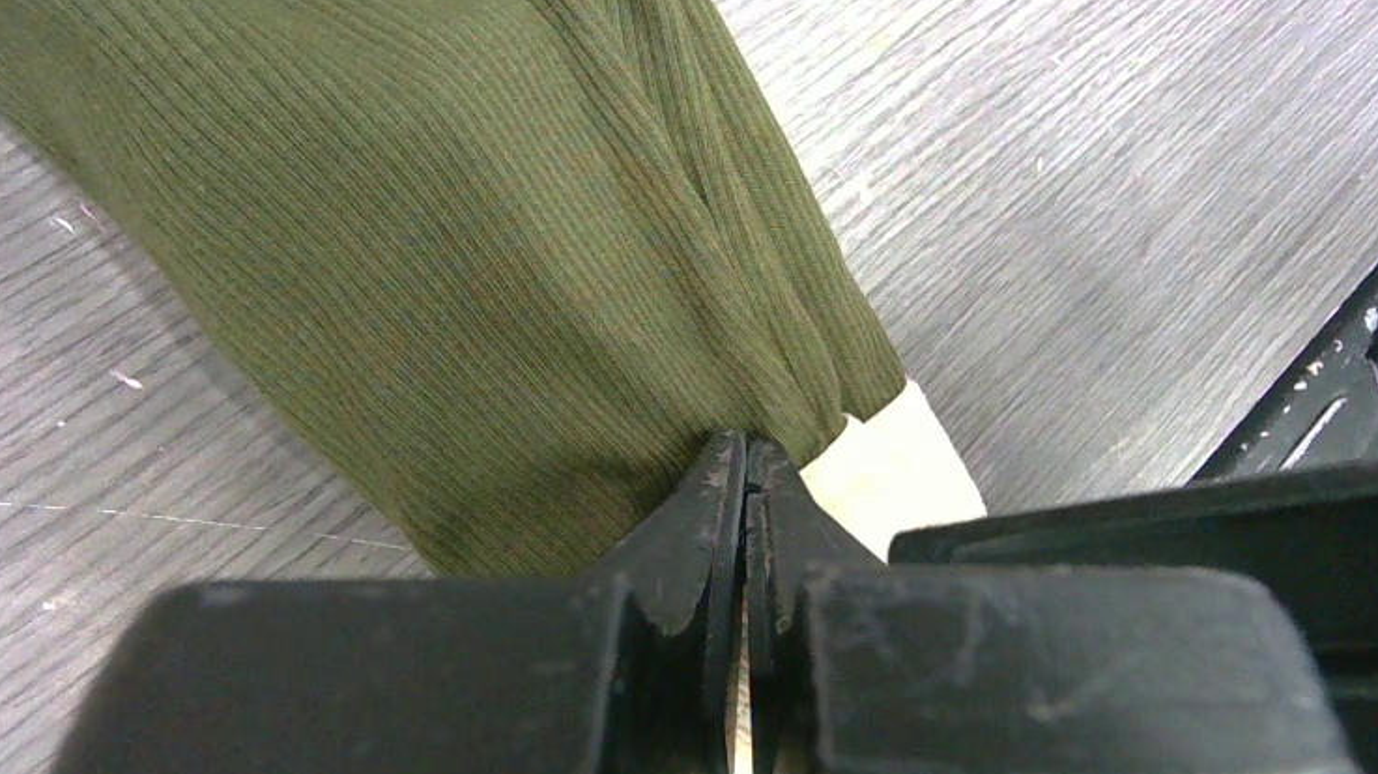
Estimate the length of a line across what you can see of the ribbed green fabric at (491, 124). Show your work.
Actual size ≈ 9.1 cm
Endpoints: (180, 292), (712, 7)
Size in pixels = √((712 - 180)² + (292 - 7)²) = 604 px
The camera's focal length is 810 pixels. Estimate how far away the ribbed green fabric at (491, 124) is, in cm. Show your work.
Depth = focal length · actual size / size in pixels = 810 · 9.1 / 604 = 12.2 cm
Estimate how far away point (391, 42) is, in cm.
11.3
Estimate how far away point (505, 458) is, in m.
0.126
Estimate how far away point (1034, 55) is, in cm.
18.1
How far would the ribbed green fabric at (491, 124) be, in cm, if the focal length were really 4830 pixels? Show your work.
Depth = focal length · actual size / size in pixels = 4830 · 9.1 / 604 = 72.8 cm
